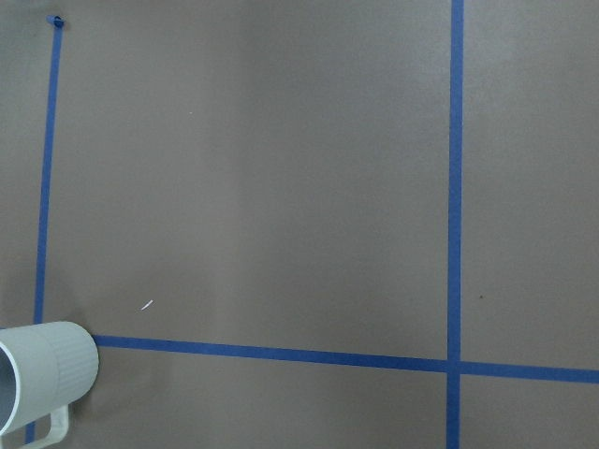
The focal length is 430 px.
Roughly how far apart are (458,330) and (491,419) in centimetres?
7.2

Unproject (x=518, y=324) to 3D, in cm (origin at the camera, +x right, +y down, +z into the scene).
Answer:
(17.3, 8.0, 34.2)

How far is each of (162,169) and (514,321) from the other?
1.104 ft

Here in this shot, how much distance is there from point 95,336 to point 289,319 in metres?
0.19

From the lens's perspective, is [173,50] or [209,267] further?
[173,50]

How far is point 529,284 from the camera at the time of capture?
343 mm

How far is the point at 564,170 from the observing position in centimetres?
34.5

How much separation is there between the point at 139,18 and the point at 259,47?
0.436 ft

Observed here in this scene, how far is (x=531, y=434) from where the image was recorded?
0.33 metres

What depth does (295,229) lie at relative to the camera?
15.13 inches

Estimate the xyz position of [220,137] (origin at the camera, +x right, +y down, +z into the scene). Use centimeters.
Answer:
(-7.5, -8.0, 40.6)

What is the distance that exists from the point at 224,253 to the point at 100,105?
20.1 cm

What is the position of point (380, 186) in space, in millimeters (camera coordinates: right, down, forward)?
(69, -31, 372)

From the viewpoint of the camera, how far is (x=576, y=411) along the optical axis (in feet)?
1.08

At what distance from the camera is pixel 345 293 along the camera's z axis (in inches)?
14.60

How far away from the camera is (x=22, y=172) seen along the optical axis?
0.45m

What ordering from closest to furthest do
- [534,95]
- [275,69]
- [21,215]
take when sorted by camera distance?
[534,95], [275,69], [21,215]

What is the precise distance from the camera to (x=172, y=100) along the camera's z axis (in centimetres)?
41.9

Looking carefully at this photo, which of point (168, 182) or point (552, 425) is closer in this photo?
point (552, 425)

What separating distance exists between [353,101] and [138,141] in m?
0.21

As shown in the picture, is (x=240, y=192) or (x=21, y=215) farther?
(x=21, y=215)

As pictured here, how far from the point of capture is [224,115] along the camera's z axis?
0.41m

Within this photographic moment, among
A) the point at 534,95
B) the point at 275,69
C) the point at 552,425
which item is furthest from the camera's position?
the point at 275,69
